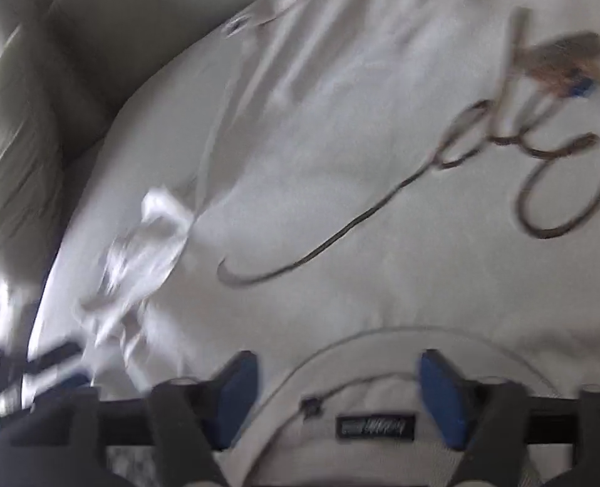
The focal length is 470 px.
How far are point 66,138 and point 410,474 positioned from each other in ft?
2.935

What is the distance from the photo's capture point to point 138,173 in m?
0.530

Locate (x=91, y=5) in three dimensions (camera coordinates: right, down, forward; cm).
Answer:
(-37.8, -42.0, 69.3)

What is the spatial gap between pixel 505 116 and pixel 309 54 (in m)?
0.213

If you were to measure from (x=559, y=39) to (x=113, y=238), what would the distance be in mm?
464

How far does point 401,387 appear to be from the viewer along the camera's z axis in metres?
0.170

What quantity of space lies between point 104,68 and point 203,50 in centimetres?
33.2

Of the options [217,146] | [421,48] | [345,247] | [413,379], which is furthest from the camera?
[217,146]

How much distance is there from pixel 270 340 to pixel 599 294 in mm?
160

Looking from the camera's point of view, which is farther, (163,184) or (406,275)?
(163,184)

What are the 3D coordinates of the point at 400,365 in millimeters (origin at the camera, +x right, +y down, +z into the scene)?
(39, 48, 175)

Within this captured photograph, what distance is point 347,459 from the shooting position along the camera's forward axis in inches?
6.60

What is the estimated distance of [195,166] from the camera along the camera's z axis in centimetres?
42.2

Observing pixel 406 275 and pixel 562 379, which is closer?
pixel 562 379

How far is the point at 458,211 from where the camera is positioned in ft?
0.654

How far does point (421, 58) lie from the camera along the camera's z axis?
0.901 feet

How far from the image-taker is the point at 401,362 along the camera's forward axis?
0.176 m

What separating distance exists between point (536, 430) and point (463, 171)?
0.152 metres

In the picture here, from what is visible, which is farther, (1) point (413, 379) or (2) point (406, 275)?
(2) point (406, 275)

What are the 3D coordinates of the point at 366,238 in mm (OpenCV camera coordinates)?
(33, -3, 231)

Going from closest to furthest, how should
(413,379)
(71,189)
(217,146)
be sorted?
(413,379)
(217,146)
(71,189)

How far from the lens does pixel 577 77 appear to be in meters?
0.187

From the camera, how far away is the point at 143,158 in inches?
21.21
